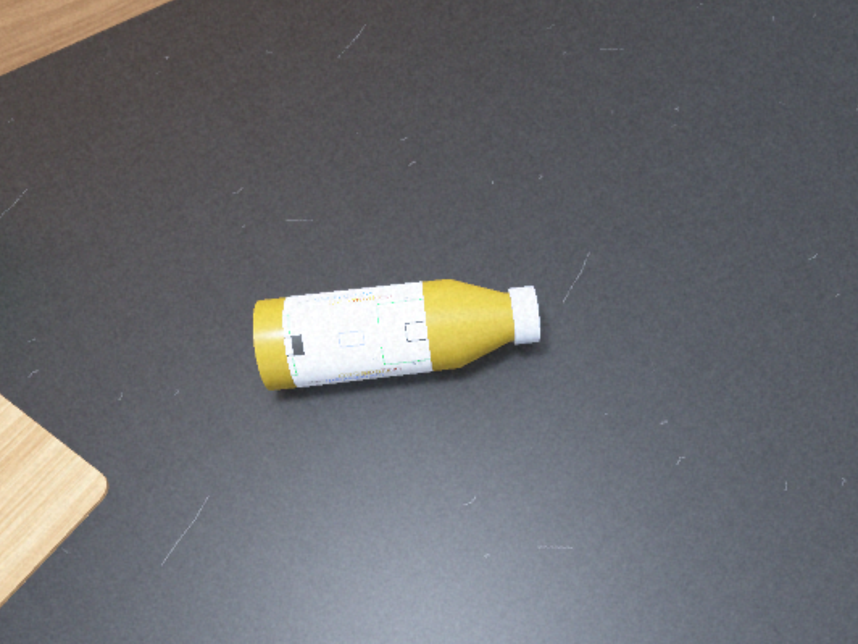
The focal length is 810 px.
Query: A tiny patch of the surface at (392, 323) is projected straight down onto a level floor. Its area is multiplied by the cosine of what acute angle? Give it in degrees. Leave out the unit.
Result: 22
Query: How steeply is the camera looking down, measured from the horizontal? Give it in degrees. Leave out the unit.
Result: 59
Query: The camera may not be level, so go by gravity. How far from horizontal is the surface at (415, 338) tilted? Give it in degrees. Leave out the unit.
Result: 43
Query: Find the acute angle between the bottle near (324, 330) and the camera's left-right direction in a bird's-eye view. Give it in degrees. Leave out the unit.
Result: 5
